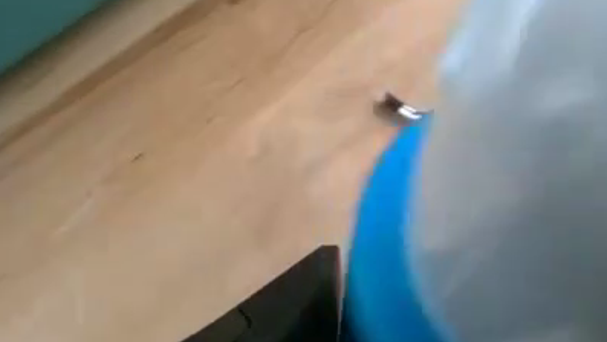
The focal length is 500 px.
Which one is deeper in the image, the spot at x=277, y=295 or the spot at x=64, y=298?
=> The spot at x=64, y=298, it's more distant.
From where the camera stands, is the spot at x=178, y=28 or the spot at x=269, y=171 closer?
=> I'd say the spot at x=269, y=171.
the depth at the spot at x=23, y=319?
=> Depth: 0.119 m.
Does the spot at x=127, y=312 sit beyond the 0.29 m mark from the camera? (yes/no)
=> no
